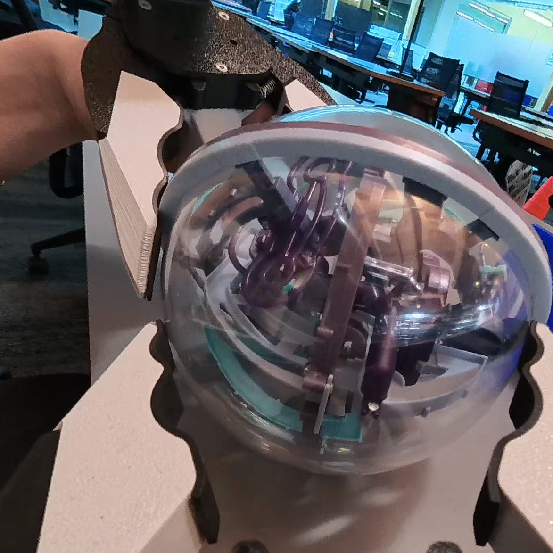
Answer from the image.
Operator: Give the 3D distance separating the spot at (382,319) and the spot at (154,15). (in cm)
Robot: about 19.2 centimeters
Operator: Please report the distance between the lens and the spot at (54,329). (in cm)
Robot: about 131.5 centimeters
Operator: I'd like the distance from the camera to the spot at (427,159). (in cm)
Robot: about 10.6 centimeters
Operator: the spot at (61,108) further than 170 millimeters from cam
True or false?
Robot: true
